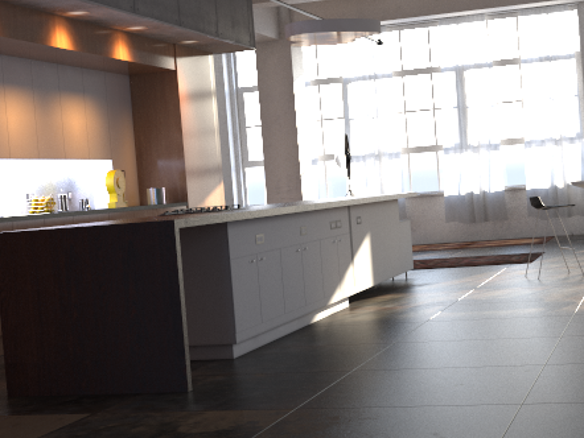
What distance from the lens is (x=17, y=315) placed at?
6.80m

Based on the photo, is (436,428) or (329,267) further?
(329,267)

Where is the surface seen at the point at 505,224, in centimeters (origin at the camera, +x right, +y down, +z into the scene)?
(358, 10, 1955)

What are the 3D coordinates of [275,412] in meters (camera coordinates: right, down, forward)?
(-0.08, 0.94, 5.67)

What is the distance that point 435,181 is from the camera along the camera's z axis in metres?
20.0

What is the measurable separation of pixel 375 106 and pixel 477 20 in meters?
2.23

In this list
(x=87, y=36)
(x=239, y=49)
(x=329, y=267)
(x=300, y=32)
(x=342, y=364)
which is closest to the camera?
(x=342, y=364)

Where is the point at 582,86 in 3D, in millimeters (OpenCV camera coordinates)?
(4766, -2180, 19172)

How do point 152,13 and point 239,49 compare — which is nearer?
point 152,13

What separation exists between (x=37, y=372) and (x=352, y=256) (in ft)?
13.9

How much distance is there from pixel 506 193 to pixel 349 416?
1455 cm

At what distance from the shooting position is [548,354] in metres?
6.79

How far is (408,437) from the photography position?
486 centimetres

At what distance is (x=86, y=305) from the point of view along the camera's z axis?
6.66 meters

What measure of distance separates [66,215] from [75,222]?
183 millimetres

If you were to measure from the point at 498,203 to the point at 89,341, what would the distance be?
13.5 metres

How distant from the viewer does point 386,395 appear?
589 cm

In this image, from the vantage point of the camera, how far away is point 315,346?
797 centimetres

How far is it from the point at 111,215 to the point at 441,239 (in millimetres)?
10120

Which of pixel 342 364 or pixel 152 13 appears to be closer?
pixel 342 364

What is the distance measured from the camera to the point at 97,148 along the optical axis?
11.7 meters

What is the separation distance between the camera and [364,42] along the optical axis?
20.2 m

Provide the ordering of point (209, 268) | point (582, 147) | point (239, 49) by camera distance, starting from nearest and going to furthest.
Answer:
point (209, 268)
point (239, 49)
point (582, 147)
